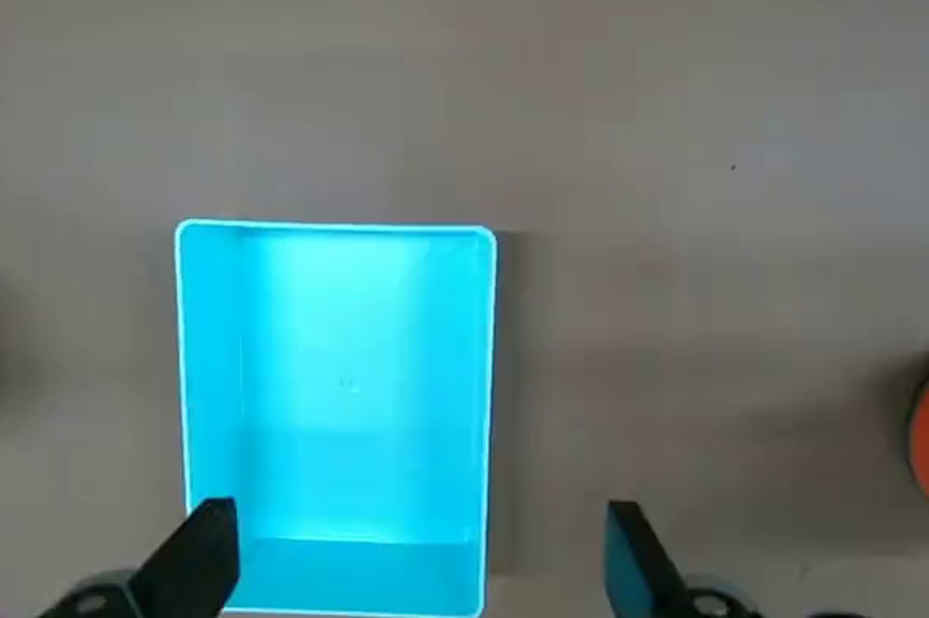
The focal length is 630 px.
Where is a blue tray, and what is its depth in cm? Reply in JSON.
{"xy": [335, 340], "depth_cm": 58.0}
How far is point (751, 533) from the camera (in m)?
0.601
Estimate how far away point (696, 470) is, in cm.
59.3
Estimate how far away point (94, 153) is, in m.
0.560
